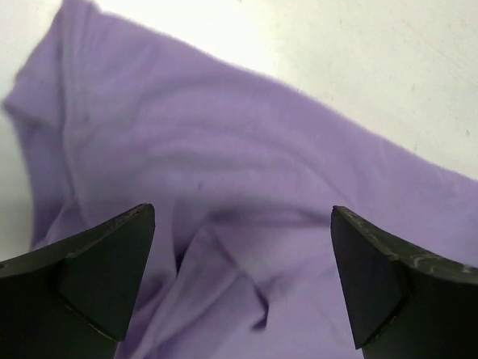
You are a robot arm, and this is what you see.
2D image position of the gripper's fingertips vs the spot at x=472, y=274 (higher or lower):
Higher.
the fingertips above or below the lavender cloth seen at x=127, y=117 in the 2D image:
Below.
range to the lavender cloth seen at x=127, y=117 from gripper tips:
9.7 cm.
